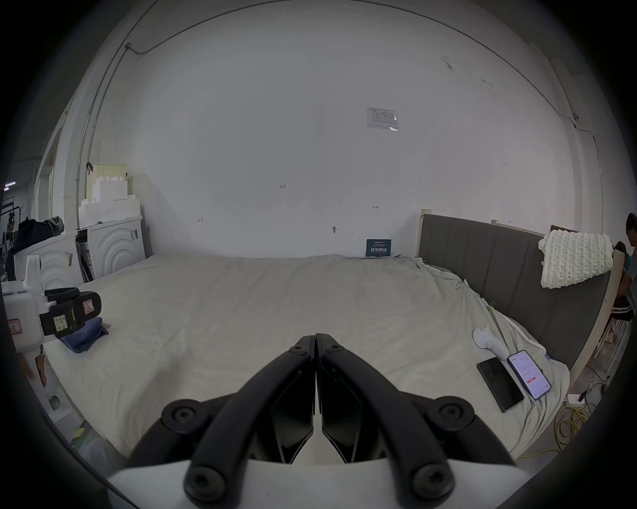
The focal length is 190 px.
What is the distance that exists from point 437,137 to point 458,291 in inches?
44.92

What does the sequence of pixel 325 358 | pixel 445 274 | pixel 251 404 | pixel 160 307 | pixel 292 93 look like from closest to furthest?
pixel 251 404
pixel 325 358
pixel 160 307
pixel 445 274
pixel 292 93

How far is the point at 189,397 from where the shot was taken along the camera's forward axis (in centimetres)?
24.1

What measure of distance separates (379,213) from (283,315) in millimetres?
943

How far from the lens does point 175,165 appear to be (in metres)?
1.097

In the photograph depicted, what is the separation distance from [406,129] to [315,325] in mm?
1348

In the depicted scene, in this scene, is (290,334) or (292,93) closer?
(290,334)

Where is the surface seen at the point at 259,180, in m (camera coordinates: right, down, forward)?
(-0.389, -0.494, 1.146)

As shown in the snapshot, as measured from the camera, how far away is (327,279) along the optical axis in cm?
83.4

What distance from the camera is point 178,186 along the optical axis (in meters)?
1.143

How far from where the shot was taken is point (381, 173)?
1.127 meters

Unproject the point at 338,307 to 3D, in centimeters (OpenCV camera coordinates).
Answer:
(6.4, 17.2, 60.2)

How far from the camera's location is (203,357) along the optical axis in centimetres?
35.4

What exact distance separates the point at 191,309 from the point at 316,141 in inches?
45.24

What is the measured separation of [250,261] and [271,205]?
0.392 metres

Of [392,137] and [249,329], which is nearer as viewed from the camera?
[249,329]

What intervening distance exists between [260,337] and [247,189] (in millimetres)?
1022

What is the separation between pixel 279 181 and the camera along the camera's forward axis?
1150 mm

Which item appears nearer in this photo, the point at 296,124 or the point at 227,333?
the point at 227,333

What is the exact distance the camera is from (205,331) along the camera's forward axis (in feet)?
1.446

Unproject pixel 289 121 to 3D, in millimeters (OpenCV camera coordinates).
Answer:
(-193, -886, 1042)

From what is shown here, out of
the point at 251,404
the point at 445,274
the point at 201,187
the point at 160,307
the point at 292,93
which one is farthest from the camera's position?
the point at 201,187

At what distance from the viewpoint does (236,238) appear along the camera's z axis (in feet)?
4.079
